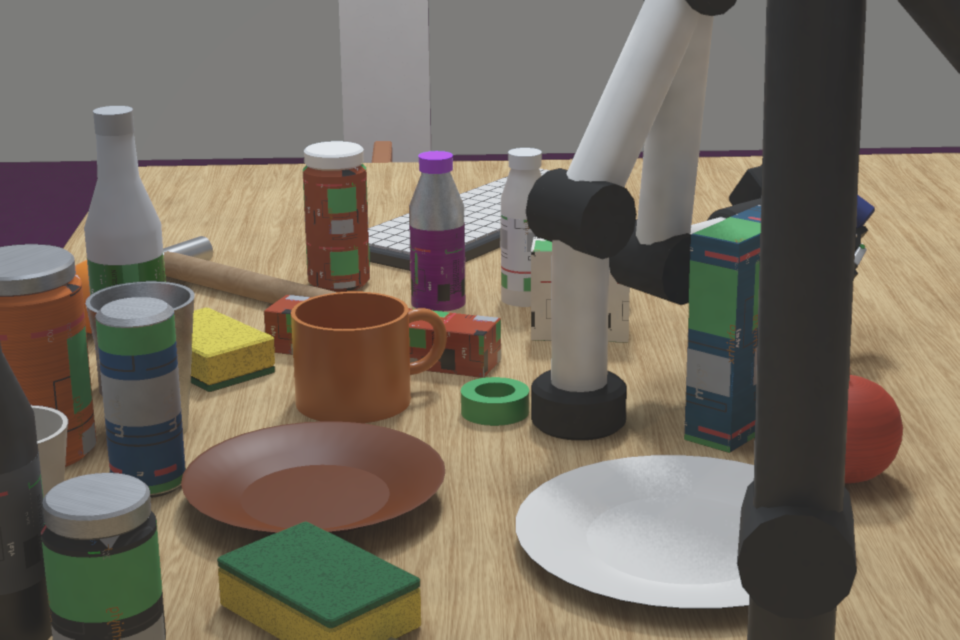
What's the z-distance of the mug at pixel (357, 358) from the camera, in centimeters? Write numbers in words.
One hundred twenty-nine centimetres
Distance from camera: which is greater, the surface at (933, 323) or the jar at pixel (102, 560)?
The surface at (933, 323)
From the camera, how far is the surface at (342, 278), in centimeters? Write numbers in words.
One hundred sixty centimetres
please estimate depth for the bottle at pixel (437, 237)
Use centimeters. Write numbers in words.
One hundred forty-eight centimetres
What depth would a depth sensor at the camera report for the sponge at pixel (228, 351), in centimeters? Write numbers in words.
One hundred thirty-seven centimetres
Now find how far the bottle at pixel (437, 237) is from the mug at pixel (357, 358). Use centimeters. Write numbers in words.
Twenty-two centimetres
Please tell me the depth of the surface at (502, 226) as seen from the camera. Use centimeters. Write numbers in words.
One hundred fifty-five centimetres
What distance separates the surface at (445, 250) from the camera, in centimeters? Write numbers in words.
One hundred forty-nine centimetres
